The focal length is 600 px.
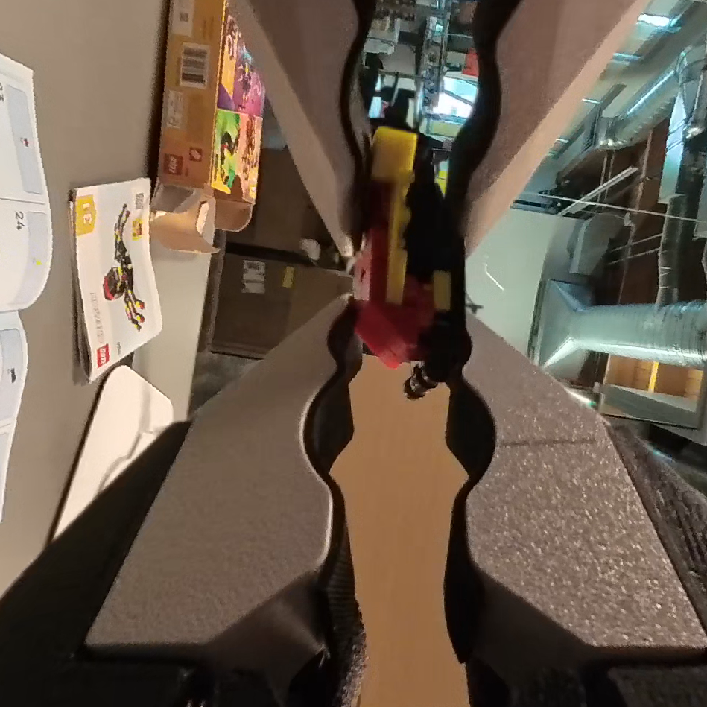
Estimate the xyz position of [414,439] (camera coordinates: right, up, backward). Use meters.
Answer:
(0.058, -0.079, -0.545)

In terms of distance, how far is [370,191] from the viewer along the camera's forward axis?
0.383 feet

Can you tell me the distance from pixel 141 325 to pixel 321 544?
470mm

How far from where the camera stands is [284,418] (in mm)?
98

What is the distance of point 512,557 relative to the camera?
72 millimetres

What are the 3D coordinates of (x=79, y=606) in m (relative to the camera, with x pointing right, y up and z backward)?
(-0.031, -0.029, -0.071)

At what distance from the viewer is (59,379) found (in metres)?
0.434

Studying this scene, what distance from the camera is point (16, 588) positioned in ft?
0.242

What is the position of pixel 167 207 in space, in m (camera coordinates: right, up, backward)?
(-0.146, 0.117, -0.499)

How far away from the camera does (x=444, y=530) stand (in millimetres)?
543

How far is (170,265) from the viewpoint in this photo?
58.9 cm

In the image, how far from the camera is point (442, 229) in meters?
0.117

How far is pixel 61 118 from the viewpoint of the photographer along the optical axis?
0.388 meters
